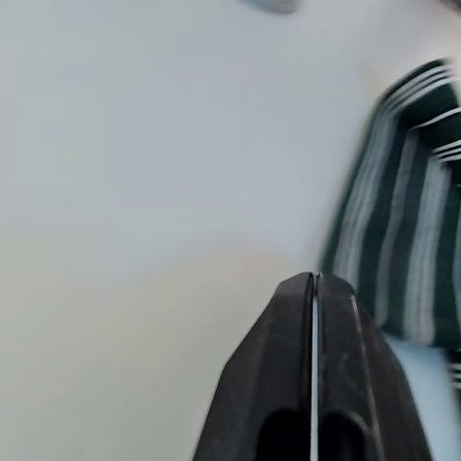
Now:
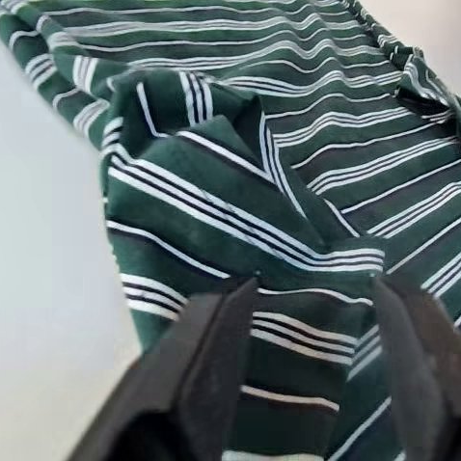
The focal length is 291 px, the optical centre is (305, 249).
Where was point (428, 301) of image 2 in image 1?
on the gripper
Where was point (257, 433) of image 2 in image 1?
out of view
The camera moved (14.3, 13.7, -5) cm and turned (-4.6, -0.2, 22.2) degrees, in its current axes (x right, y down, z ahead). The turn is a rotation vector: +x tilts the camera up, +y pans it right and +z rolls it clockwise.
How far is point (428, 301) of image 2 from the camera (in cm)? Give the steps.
Match in image 1: it moves with the camera, so can't triangulate
Estimated depth ≈ 7.6 cm
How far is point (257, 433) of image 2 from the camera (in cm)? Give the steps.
Match in image 1: out of view, so can't triangulate
Estimated depth ≈ 10.5 cm
